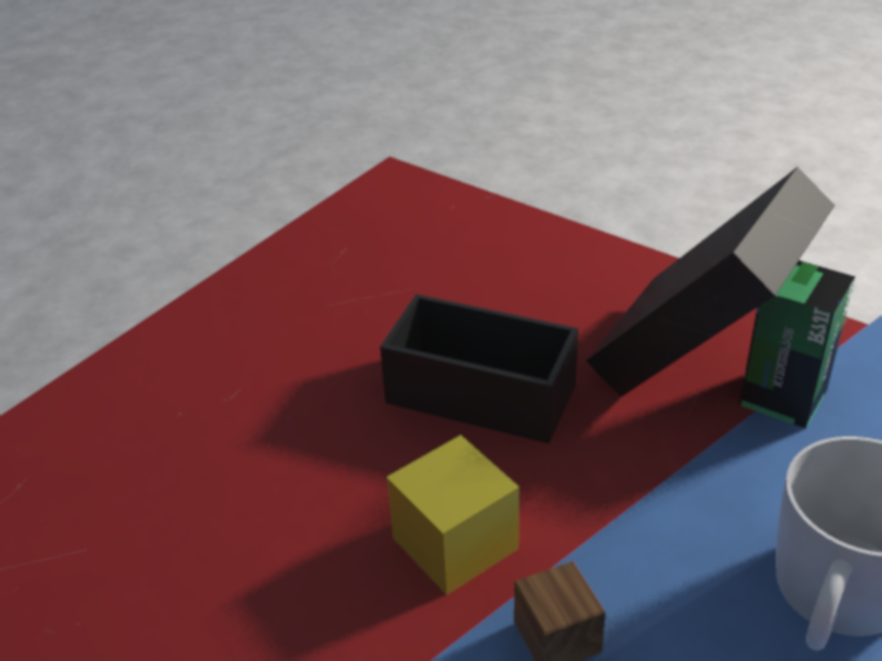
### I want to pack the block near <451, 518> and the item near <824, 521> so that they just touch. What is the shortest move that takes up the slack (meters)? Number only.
0.149

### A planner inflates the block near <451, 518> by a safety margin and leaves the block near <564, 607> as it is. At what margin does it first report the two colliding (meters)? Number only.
0.041

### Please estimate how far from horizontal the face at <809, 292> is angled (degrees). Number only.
0

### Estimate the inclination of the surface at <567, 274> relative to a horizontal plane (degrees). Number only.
0

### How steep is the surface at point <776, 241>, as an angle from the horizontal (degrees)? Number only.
36

